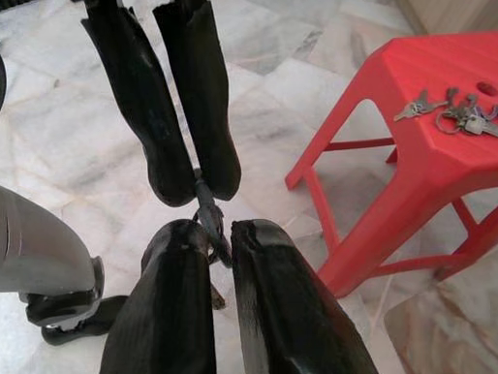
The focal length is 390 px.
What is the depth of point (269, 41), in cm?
125.6
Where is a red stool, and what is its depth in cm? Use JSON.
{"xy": [443, 168], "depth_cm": 53.4}
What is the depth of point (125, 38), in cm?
11.3
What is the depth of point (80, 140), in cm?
104.4
